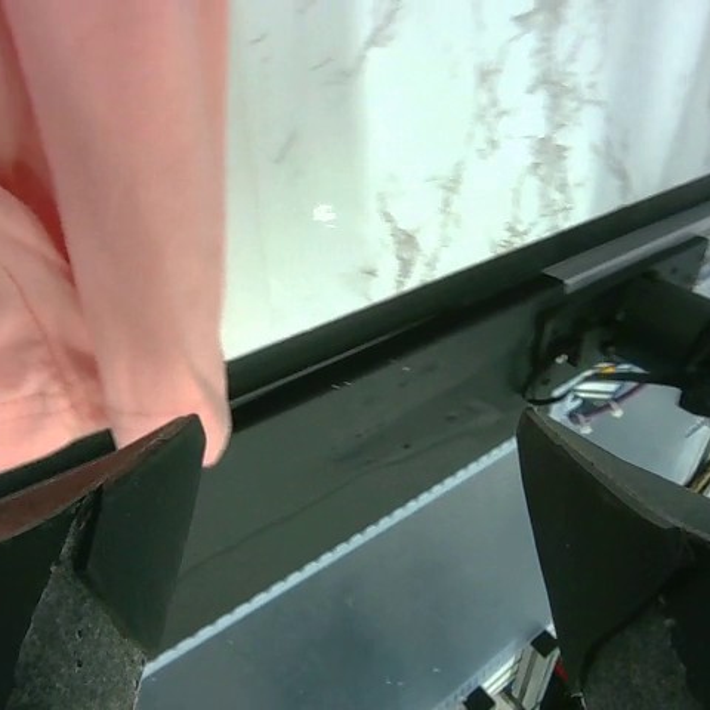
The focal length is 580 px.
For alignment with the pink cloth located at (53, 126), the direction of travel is left.
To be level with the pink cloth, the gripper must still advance 5.4 cm.
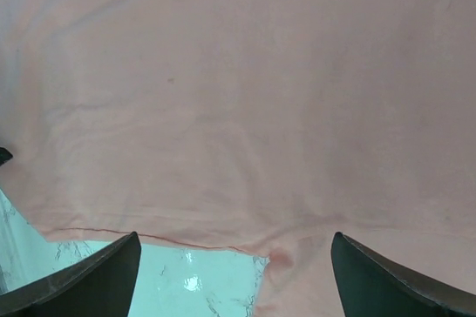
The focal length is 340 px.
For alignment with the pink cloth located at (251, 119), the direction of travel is right.
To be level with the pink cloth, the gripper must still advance 12.4 cm.
